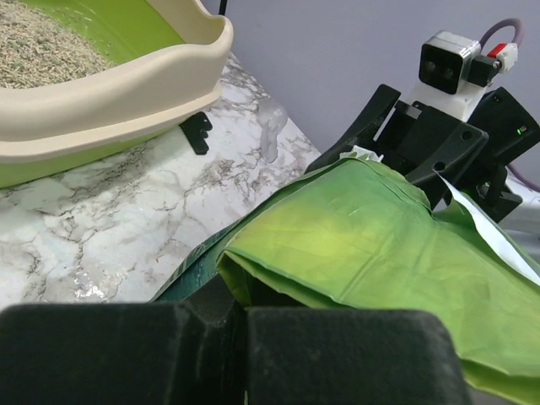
Depth of the spot at pixel x=261, y=74 from the viewer in m? Digits only.
Answer: 0.797
Depth of the spot at pixel x=297, y=41 from the viewer in m? Digits only.
Answer: 0.737
Depth of the spot at pixel x=184, y=94 from the viewer in m? Digits only.
Answer: 0.359
Depth of the spot at pixel x=292, y=295 from the viewer in m? Digits only.
Answer: 0.085
Depth of the spot at pixel x=18, y=272 from the viewer in m? Digits only.
Answer: 0.250
Depth of the spot at pixel x=418, y=170 from the viewer in m? Digits only.
Answer: 0.268
Tell me the distance between the camera and the spot at pixel x=272, y=33. (Unit: m) Digits only.
Answer: 0.751
